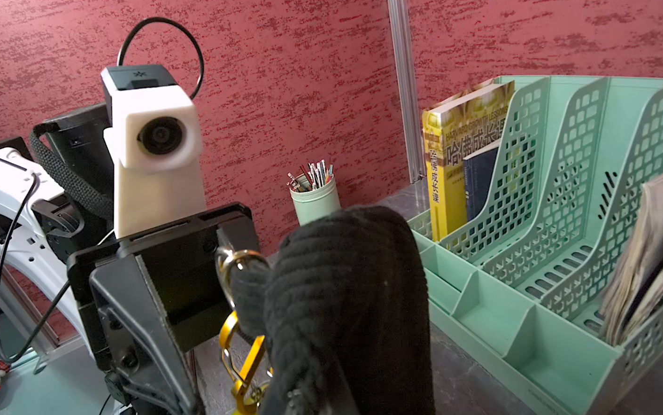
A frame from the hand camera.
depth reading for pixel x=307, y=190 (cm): 72.1
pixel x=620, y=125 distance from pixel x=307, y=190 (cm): 53.1
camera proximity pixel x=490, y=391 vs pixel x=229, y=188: pixel x=490, y=391
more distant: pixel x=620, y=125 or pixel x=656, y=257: pixel x=620, y=125
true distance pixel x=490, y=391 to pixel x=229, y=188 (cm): 60.3
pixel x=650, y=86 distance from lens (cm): 44.9
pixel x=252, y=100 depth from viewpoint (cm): 70.5
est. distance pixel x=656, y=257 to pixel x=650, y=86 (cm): 24.2
